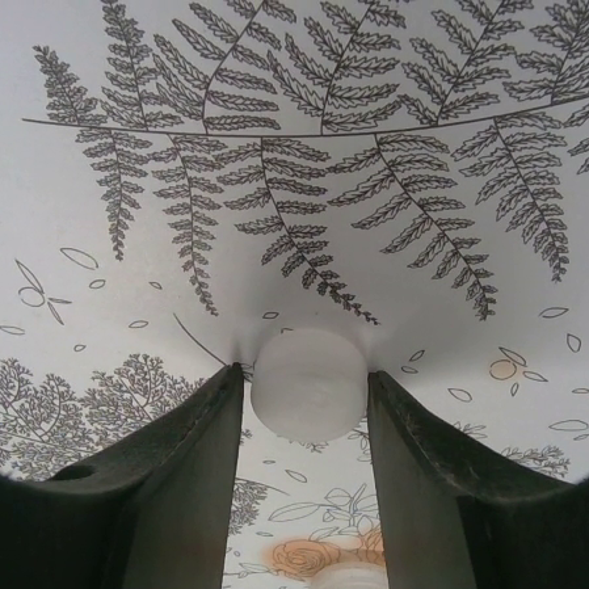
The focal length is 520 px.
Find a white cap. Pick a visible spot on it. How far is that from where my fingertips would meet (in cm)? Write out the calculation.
Where the fingertips would meet: at (303, 379), depth ≈ 14.9 cm
White cap: at (307, 394), depth ≈ 13.9 cm
Ahead = object depth - fingertip depth = 13.9 - 14.9 = -1.0 cm
Right of the fingertips ≈ 0.1 cm
Down from the fingertips ≈ 0.3 cm
Total distance = sqrt(ahead^2 + right^2 + down^2) = sqrt((-1.0)^2 + 0.1^2 + 0.3^2) = 1.0 cm
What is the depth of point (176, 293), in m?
0.137
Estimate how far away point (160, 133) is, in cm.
11.3
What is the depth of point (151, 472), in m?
0.073
